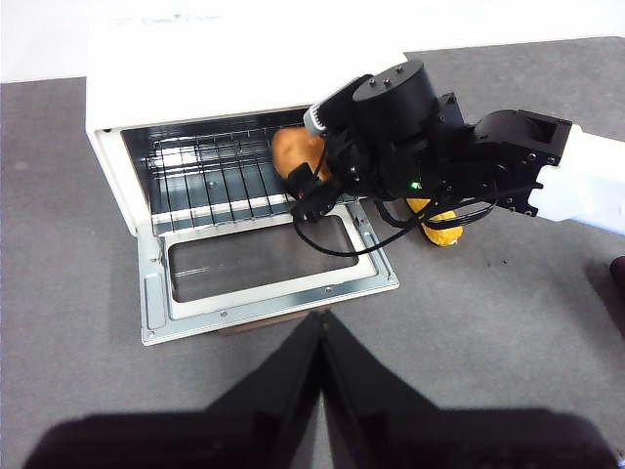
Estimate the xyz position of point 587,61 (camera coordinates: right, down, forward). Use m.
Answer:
(0.563, -0.367, 0.935)

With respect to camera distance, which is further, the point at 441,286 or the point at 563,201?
the point at 441,286

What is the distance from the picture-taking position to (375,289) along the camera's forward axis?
20.17 inches

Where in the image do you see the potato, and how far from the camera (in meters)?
(298, 150), 0.481 meters

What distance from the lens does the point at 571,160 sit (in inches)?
11.96

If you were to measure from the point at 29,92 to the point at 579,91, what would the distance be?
1003 mm

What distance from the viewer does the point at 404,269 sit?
1.938 feet

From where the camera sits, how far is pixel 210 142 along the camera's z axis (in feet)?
2.13

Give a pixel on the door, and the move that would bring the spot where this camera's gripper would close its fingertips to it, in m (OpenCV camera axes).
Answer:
(265, 265), offset (-0.072, 0.010, 0.455)

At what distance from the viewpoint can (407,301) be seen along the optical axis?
0.56m

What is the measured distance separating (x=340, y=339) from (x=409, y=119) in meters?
0.27

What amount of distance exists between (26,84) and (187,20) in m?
0.41

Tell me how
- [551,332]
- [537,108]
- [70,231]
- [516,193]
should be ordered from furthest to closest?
[537,108] > [70,231] > [551,332] > [516,193]

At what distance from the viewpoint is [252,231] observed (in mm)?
608

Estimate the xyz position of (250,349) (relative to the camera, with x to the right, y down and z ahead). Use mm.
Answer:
(-79, 131, 508)

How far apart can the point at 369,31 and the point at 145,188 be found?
0.33 m

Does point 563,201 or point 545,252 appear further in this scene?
point 545,252

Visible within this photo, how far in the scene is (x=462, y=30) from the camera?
2.992 ft

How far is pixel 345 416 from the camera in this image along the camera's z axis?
0.08 metres
